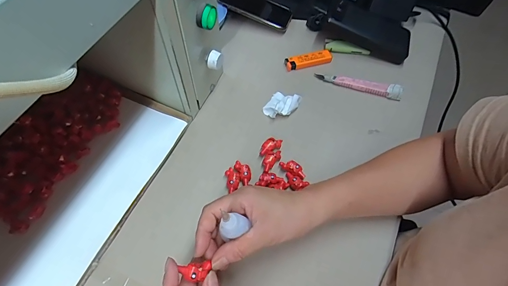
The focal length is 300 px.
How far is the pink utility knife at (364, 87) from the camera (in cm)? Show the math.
Edge pixels: (314, 73), (401, 95)
Physical size across the view ≈ 14.7 cm
Size in the image = √((401 - 314)² + (95 - 73)²) = 90 px
Depth = focal length × physical size / size in the image = 300 × 14.7 / 90 = 49.0 cm
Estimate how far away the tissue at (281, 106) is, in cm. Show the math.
Edge pixels: (263, 107), (298, 107)
Physical size across the view ≈ 5.4 cm
Size in the image = 298 - 263 = 35 px
Depth = focal length × physical size / size in the image = 300 × 5.4 / 35 = 46.3 cm
